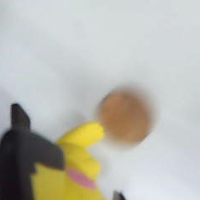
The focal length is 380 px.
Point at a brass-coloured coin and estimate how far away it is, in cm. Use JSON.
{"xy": [127, 114], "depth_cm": 13.3}
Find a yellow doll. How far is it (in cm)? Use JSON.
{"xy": [65, 186], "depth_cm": 8.6}
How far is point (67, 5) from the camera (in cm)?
13.9
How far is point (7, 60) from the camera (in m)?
0.14
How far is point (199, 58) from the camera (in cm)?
12.7
